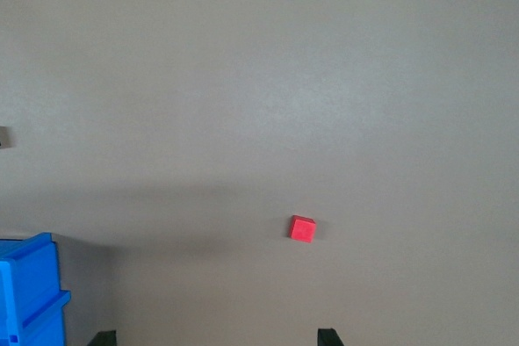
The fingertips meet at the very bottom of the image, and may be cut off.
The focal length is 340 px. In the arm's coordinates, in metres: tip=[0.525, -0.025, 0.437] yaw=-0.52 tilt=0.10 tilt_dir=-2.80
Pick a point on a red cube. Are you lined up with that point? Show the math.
Red cube: pixel (303, 227)
Where the gripper would land: (248, 197)
Gap right in the picture ≈ 0.092 m
Gap up in the picture ≈ -0.049 m
Picture right, in the arm's axes = (cos(yaw), sin(yaw)) = (cos(-0.52), sin(-0.52)) = (0.868, -0.497)
Picture up, in the arm's axes = (-sin(yaw), cos(yaw)) = (0.497, 0.868)
Move = gap right × picture right + gap up × picture up = 0.092 × (0.868, -0.497) + (-0.049) × (0.497, 0.868) = (0.056, -0.088) m
Goal = tip + move = (0.525, -0.025) + (0.056, -0.088) = (0.581, -0.113) m
Length of the move = √(0.056² + (-0.088)²) = 0.104 m
Lined up (within 0.02 m)? 0.104 ≥ 0.02, so no
